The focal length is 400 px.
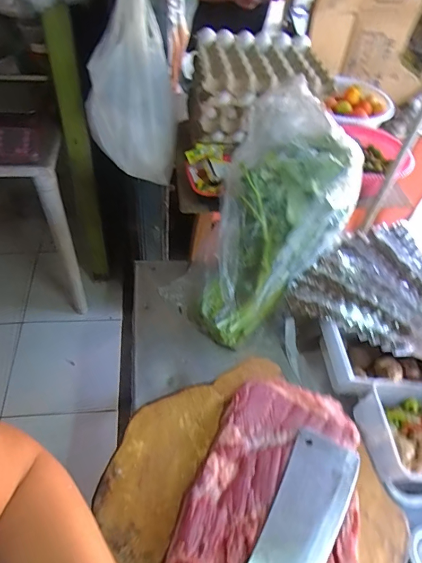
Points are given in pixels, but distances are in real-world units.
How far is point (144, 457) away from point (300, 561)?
25.3cm

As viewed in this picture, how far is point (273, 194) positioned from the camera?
0.828 meters

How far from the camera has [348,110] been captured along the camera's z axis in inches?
44.49

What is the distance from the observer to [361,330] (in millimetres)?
750

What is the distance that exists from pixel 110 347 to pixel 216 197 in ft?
3.093

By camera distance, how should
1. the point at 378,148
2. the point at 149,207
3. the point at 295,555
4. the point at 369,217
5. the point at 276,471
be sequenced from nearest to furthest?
the point at 295,555, the point at 276,471, the point at 369,217, the point at 378,148, the point at 149,207

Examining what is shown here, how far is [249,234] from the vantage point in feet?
2.716

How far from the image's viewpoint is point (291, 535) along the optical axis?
0.520 m

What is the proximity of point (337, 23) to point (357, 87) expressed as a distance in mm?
178

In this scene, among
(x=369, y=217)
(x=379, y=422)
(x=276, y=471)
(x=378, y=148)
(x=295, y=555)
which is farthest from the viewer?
(x=378, y=148)

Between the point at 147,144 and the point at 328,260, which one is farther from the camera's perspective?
the point at 147,144

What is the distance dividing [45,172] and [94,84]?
1.110ft

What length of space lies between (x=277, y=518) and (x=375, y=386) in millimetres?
275

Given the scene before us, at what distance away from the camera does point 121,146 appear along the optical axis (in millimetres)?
1044

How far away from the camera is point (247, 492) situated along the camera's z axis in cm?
55.6

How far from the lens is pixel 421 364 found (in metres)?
0.740

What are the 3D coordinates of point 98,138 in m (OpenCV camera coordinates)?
(-0.283, -0.358, 1.018)

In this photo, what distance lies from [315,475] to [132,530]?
265 mm

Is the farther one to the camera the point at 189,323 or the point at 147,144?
the point at 147,144

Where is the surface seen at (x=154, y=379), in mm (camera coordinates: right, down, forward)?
(-115, 199, 817)

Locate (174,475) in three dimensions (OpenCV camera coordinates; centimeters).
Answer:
(-5.4, 28.7, 59.2)

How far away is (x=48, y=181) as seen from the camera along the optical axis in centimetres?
116.3

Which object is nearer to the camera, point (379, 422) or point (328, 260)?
point (379, 422)
